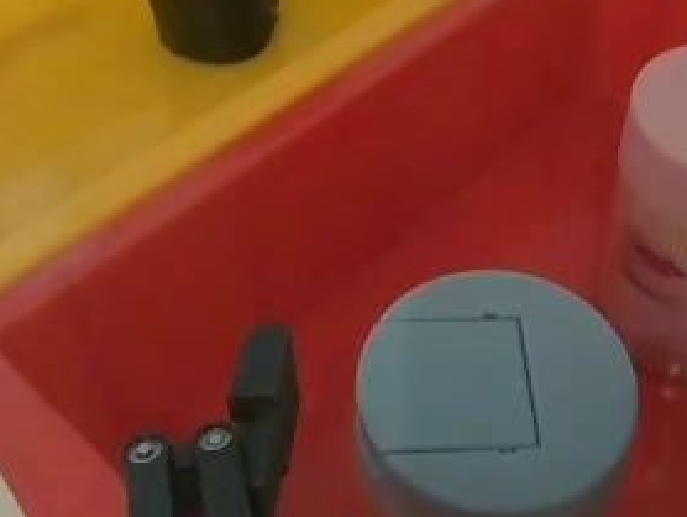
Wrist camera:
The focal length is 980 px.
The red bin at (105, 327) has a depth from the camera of 23.0 cm.
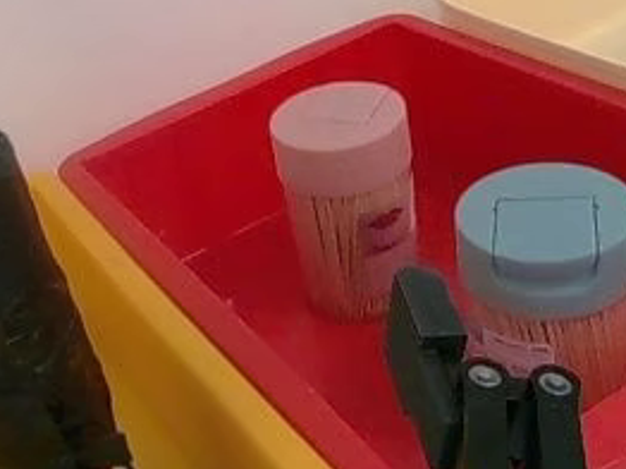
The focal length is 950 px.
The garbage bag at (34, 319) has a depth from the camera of 19.0 cm.
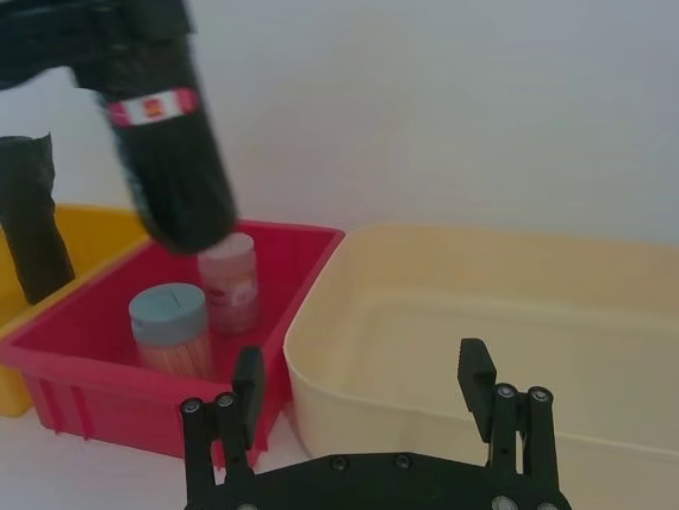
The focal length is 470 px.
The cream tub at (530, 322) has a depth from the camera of 40.7 cm.
